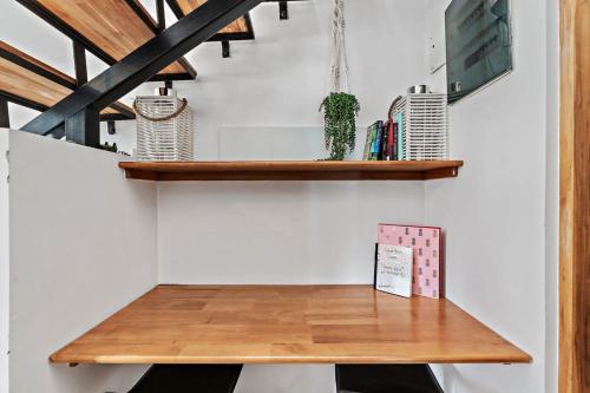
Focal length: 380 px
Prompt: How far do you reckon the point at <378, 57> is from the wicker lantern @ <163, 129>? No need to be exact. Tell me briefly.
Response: Just about 0.9 meters.

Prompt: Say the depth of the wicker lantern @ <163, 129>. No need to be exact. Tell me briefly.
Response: 1.4 meters, roughly.

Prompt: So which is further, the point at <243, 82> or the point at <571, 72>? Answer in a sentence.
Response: That's the point at <243, 82>.

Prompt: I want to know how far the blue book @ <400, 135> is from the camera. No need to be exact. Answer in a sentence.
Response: It's about 1.4 meters away.

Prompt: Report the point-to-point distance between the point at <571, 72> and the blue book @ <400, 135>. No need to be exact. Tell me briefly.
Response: Somewhere around 0.6 meters.

